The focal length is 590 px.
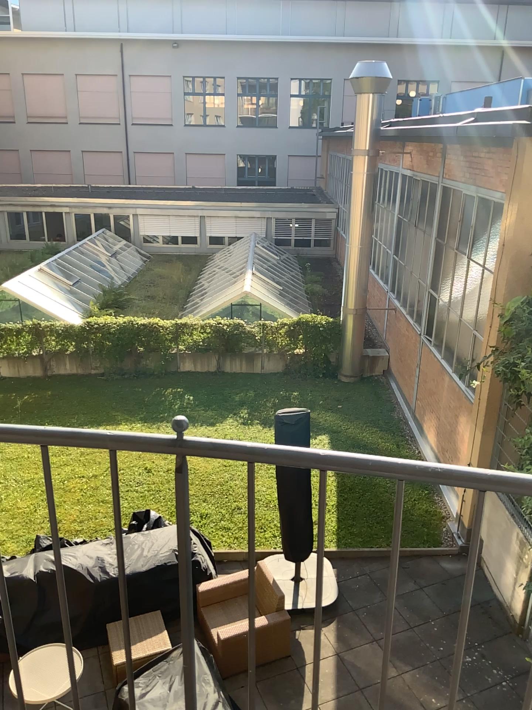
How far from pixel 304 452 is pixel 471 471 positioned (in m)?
0.27

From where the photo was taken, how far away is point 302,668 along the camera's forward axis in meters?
1.13

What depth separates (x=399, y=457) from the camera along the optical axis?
161 centimetres

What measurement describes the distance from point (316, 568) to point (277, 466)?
21 cm

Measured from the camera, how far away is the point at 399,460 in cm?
95

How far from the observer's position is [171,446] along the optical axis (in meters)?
1.02

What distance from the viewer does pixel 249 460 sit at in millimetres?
1044

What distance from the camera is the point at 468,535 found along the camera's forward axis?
1000mm

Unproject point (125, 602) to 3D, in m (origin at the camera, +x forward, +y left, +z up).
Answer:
(1.15, 0.28, -0.49)

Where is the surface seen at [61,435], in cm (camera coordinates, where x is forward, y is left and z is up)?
(104, 37, -15)

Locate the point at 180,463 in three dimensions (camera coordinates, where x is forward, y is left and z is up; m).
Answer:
(1.04, 0.15, -0.19)

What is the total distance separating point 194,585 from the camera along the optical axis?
1138mm

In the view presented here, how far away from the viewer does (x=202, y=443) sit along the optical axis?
3.35ft

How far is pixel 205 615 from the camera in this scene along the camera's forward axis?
1.15 metres
